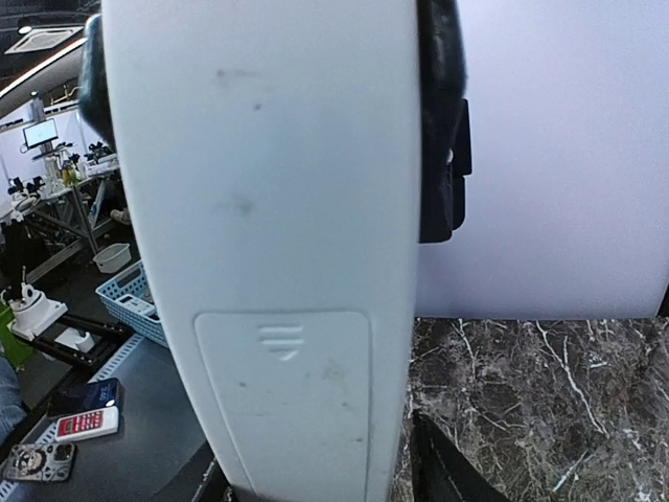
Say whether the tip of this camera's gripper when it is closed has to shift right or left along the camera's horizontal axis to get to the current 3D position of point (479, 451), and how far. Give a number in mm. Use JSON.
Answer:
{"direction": "right", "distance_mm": 212}

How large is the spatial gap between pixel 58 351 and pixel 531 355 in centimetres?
99.0

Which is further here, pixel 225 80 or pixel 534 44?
pixel 534 44

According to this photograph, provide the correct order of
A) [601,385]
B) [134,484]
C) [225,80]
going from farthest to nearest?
[601,385] > [134,484] > [225,80]

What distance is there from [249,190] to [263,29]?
1.7 centimetres

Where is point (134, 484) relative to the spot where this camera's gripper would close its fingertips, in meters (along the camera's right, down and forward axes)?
(-0.278, 0.287, 0.301)

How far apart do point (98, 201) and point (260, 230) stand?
3771mm

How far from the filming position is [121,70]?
0.033 meters

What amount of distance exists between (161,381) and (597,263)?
2.909 feet

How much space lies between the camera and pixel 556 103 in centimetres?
48.4

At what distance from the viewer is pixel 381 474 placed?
0.061 meters

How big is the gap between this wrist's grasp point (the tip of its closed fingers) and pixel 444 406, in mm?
474

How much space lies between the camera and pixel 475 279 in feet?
2.194

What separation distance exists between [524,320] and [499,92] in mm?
434

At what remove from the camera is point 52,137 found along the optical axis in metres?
2.479

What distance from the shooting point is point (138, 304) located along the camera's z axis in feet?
2.420

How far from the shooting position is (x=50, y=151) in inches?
94.22

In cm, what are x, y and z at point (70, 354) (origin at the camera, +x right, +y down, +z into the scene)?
(-56.7, 22.7, 63.9)

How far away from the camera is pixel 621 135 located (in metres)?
0.468

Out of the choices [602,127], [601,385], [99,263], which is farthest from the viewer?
[99,263]

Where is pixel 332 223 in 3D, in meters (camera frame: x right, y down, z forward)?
(0.001, -0.003, 0.039)

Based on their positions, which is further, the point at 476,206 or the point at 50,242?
the point at 50,242

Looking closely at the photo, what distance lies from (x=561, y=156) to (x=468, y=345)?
1.248 ft

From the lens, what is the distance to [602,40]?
0.404 meters

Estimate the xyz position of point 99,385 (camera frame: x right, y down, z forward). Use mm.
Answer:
(-433, 256, 564)

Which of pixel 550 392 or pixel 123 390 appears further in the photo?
pixel 123 390

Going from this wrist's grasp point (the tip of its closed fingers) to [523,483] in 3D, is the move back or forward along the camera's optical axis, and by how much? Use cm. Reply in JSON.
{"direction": "forward", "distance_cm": 25.4}
